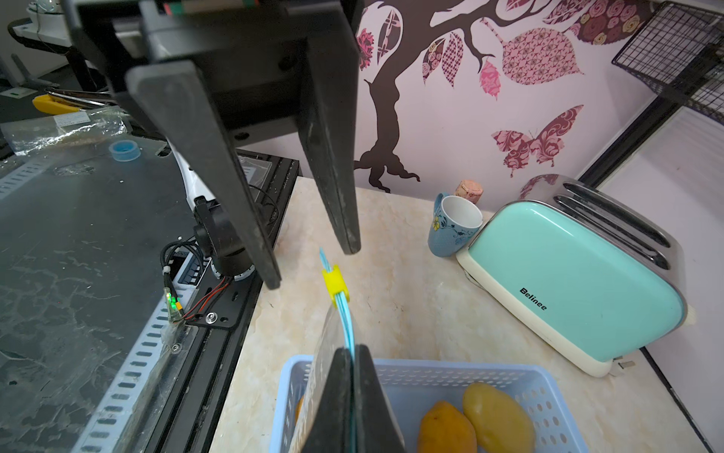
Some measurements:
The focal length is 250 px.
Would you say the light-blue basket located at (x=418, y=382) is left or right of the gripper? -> right
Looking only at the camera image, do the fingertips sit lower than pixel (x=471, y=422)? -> No.
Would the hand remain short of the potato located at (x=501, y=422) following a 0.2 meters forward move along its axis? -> No.
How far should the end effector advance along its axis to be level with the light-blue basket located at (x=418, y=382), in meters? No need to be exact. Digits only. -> 0.15
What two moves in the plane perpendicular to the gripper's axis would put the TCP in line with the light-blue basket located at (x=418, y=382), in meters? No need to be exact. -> 0.09 right and 0.25 down
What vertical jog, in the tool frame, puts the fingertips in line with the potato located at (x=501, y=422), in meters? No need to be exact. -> 0.25 down
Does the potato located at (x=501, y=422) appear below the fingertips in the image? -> Yes.
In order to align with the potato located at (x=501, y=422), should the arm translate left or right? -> right
